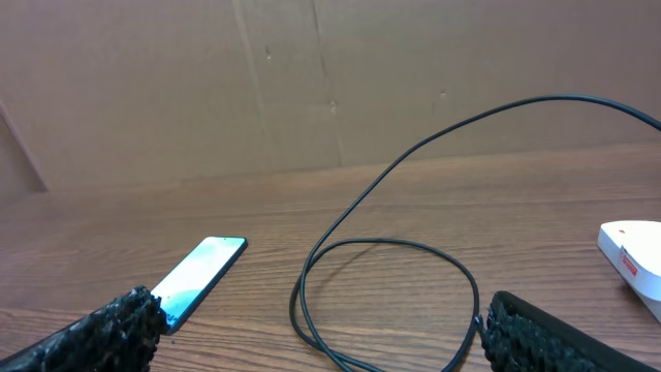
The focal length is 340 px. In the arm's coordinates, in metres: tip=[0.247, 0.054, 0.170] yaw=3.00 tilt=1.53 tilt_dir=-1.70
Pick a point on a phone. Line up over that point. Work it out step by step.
Phone: at (184, 287)
Going straight down, the gripper lands: below the picture
Error right in the picture ≈ -0.210 m
Error up in the picture ≈ 0.228 m
Picture right, in the arm's axes = (cos(yaw), sin(yaw)) = (cos(3.00), sin(3.00)) = (-0.990, 0.141)
Picture up, in the arm's axes = (-sin(yaw), cos(yaw)) = (-0.141, -0.990)
Move = error right · picture right + error up · picture up = -0.210 · (-0.990, 0.141) + 0.228 · (-0.141, -0.990) = (0.176, -0.255) m
Target = tip + move = (0.247, 0.054) + (0.176, -0.255) = (0.423, -0.201) m
Length of the move = √(0.176² + (-0.255)²) = 0.310 m
Already lined up (within 0.02 m)? 0.310 ≥ 0.02, so no
